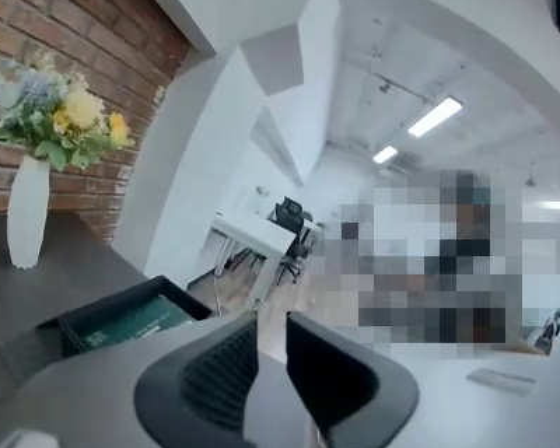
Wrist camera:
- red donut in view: No
- the container near (101, 315)/point (129, 284) farther from lens: point (129, 284)
